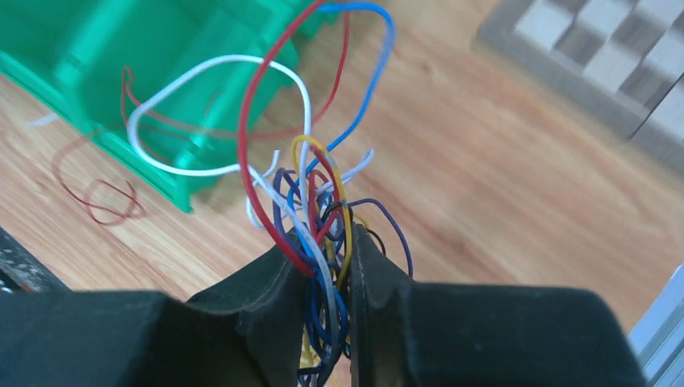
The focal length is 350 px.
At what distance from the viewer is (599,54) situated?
268mm

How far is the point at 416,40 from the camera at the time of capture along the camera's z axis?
31.1cm

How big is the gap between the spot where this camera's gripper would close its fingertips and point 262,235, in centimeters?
17.9

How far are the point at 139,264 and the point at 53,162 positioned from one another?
139mm

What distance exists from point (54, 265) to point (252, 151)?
0.750ft

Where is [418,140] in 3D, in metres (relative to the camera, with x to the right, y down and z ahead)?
(0.070, -0.045, 0.305)

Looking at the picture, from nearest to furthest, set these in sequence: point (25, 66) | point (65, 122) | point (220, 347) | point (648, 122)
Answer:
point (220, 347) < point (648, 122) < point (25, 66) < point (65, 122)

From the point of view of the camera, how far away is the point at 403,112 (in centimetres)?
30.8

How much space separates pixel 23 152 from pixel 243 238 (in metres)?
0.249

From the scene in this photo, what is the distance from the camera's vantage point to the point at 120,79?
0.288 meters

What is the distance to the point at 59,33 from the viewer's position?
0.342 meters

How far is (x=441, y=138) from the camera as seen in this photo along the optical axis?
0.994 feet

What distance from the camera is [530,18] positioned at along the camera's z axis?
276 millimetres

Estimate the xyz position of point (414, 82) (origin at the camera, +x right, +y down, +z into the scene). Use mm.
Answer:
(68, -97, 309)

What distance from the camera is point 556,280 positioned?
28.5cm

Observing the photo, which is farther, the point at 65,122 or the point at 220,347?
the point at 65,122

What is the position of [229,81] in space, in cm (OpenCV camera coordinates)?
(-7.7, -7.8, 24.4)

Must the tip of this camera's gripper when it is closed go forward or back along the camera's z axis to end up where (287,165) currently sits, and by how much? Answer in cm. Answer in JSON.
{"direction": "forward", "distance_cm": 16.7}

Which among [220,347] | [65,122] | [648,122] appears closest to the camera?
[220,347]

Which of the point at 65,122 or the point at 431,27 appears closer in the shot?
the point at 431,27

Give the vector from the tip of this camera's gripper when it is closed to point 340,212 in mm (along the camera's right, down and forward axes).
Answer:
(7, -10, -16)

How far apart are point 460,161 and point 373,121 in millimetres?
84

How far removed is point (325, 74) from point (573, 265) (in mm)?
269

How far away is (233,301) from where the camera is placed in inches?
2.73

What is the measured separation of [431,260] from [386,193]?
6.9 centimetres

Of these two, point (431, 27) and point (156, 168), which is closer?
point (156, 168)

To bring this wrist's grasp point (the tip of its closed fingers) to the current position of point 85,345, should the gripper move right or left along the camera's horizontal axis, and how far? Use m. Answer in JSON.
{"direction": "left", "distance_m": 0.017}
